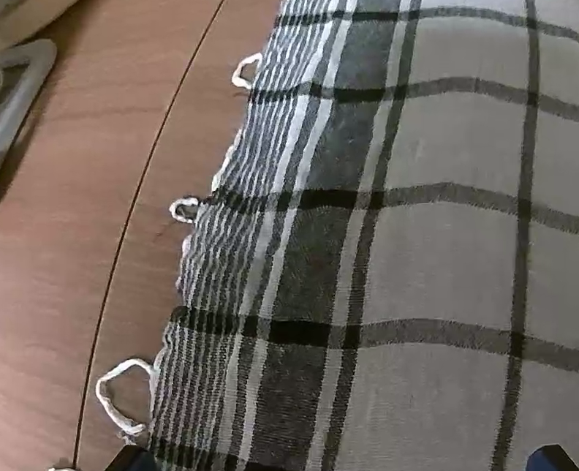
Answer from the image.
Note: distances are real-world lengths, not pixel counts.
<question>Quick check: how far is the point at (x=237, y=323) from the point at (x=137, y=289)? Reply in plain English.</question>
<answer>The distance from the point at (x=237, y=323) to the point at (x=137, y=289) is 2.1 inches.</answer>
<question>Based on this photo, what's the distance between the point at (x=61, y=198) and the point at (x=88, y=331)? Reply in plain English.</question>
<answer>The direct distance between the point at (x=61, y=198) and the point at (x=88, y=331) works out to 3.1 inches.</answer>
<question>How far is the point at (x=151, y=27) located from the point at (x=532, y=406)? Reply in plain English.</question>
<answer>The distance from the point at (x=151, y=27) to the point at (x=532, y=406) is 11.3 inches.</answer>
<question>Which is further into the scene, the point at (x=88, y=331) or the point at (x=61, y=198)? Reply in plain English.</question>
<answer>Measured from the camera, the farther of the point at (x=88, y=331) and the point at (x=61, y=198) is the point at (x=61, y=198).</answer>
<question>Let me know the depth of the point at (x=532, y=406). Reply in plain English.</question>
<answer>The point at (x=532, y=406) appears at a camera distance of 5.1 inches.</answer>
<question>Depth to the point at (x=237, y=323), please. Reply in plain English.</question>
<answer>Seen from the camera, the point at (x=237, y=323) lies at a depth of 6.6 inches.</answer>
<question>For this image, is the camera closer to the point at (x=151, y=27) or not, when compared with the point at (x=453, y=147)?</question>
<answer>no</answer>
